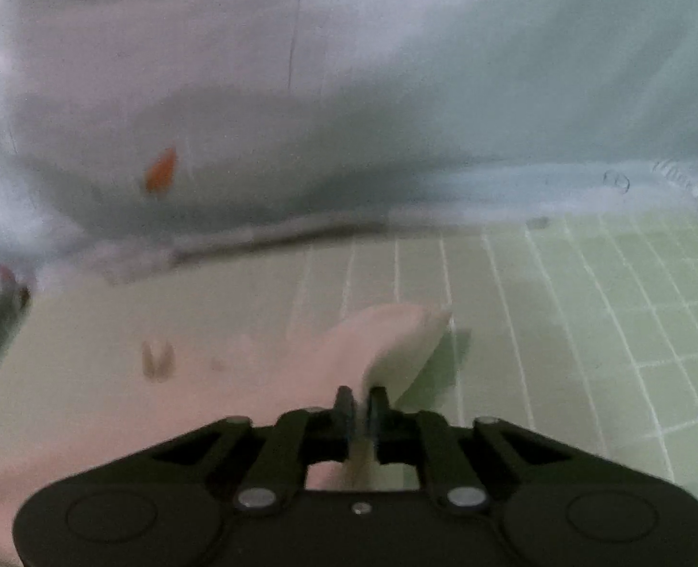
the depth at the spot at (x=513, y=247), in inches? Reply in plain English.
The estimated depth of the spot at (x=513, y=247) from the camera is 9.5 in.
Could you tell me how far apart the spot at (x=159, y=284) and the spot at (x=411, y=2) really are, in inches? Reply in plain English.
Taking depth into account, the spot at (x=159, y=284) and the spot at (x=411, y=2) are 12.2 in apart.
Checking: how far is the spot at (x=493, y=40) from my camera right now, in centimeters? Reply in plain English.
The spot at (x=493, y=40) lies at roughly 21.9 cm from the camera.
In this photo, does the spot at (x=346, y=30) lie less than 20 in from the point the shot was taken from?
Yes.
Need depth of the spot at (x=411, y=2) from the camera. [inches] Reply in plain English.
Relative to the camera, the spot at (x=411, y=2) sits at a depth of 8.0 in.
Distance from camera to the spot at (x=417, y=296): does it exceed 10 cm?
Yes.
